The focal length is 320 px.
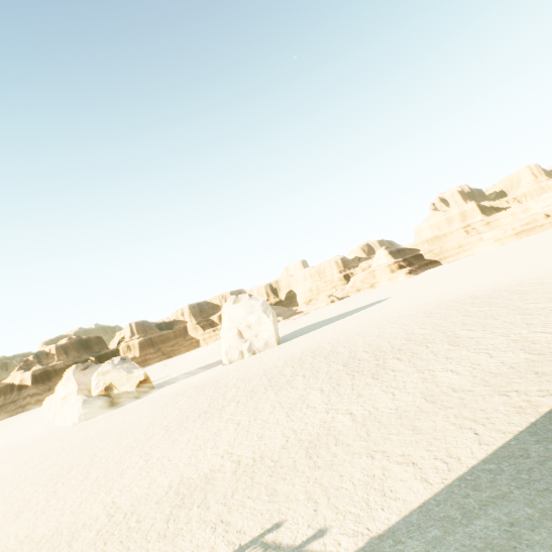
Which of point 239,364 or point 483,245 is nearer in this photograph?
point 239,364

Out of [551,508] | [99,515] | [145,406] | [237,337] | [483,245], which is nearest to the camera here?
[551,508]

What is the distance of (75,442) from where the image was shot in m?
21.9

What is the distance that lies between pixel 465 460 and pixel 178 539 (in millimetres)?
6091

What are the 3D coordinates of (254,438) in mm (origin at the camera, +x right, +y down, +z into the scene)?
(-721, 5554, 11017)

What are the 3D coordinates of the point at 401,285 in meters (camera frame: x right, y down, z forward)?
(24.70, 1.96, 63.65)

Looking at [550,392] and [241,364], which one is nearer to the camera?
[550,392]

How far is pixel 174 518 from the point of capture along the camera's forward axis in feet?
25.6

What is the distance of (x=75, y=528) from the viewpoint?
9150mm

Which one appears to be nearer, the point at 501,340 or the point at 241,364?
the point at 501,340

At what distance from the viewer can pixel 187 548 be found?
649cm

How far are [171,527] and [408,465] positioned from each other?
5513 millimetres

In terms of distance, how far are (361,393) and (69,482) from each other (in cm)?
1262

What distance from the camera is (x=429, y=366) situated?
467 inches

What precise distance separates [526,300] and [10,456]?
1470 inches

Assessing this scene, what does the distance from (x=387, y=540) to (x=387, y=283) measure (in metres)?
75.2

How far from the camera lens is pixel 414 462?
21.6 feet

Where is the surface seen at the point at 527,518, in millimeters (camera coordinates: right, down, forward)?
(3480, 3366, 4474)

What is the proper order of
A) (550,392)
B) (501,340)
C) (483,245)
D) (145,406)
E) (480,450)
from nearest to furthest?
(480,450) → (550,392) → (501,340) → (145,406) → (483,245)

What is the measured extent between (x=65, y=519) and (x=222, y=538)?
6931 mm

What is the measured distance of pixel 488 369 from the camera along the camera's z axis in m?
9.74

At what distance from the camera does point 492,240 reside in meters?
77.2

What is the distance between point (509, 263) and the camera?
34627 millimetres
